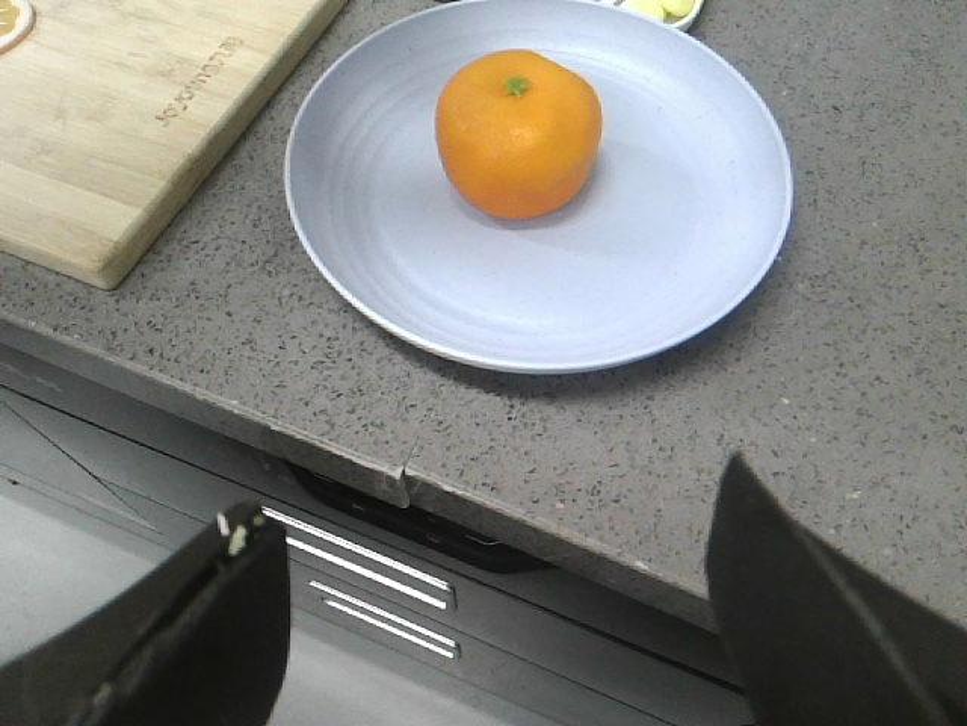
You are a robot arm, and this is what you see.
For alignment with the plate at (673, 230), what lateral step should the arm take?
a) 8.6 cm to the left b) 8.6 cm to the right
b
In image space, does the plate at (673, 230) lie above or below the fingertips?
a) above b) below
a
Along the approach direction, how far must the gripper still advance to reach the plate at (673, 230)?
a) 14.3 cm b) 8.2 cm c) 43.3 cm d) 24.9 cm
d
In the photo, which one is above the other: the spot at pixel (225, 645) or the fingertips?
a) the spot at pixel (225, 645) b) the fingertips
b
